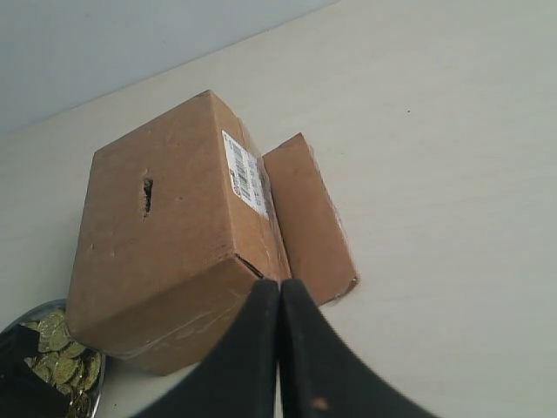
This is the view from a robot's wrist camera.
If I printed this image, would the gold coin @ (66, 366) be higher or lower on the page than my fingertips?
lower

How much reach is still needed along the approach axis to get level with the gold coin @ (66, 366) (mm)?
approx. 218mm

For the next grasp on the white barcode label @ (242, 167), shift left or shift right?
left

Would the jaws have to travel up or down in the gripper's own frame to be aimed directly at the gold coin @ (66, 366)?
down

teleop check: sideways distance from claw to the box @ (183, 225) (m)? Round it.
left by 0.06m

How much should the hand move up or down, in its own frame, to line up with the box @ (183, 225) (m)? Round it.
down by 0.05m

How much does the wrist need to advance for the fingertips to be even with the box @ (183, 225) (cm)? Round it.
approx. 17cm

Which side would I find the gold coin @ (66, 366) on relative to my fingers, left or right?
left

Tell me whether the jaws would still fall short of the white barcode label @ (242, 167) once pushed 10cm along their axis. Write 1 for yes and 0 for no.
1

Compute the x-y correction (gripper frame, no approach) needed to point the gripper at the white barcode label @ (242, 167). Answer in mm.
left by 25mm, down by 29mm

